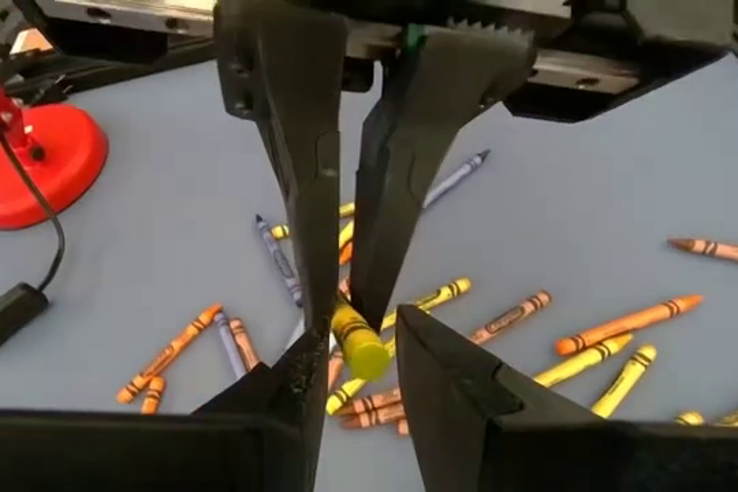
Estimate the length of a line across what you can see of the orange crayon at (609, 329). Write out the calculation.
True size ≈ 9.4 cm
Endpoints: (556, 349), (701, 297)
Size in the image = √((701 − 556)² + (349 − 297)²) = 154 px
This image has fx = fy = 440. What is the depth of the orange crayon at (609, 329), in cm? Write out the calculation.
Distance from the camera = focal length × true size ÷ size in the image = 440 × 9.4 ÷ 154 = 26.9 cm
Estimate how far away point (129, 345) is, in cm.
32.4
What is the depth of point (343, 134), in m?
0.400
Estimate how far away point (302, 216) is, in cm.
11.1
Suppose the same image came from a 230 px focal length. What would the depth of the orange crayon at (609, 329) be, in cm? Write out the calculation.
Distance from the camera = focal length × true size ÷ size in the image = 230 × 9.4 ÷ 154 = 14.0 cm
